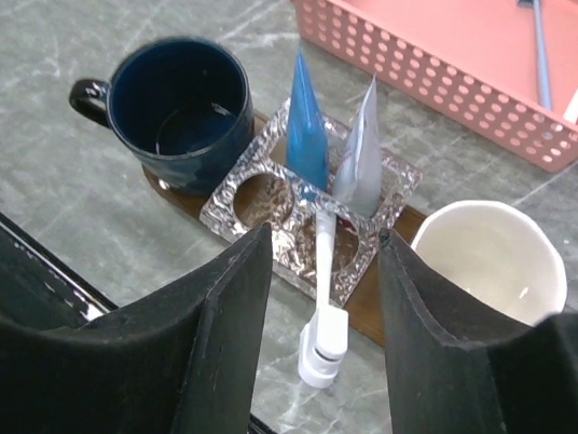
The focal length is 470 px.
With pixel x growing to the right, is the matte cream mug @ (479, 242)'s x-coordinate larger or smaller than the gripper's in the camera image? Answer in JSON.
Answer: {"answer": "larger"}
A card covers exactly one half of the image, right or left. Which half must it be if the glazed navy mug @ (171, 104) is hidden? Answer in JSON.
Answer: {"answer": "left"}
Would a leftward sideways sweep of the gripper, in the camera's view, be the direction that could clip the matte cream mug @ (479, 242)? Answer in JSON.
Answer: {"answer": "no"}
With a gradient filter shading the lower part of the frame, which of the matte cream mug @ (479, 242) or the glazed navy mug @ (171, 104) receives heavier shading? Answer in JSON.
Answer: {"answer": "the matte cream mug"}
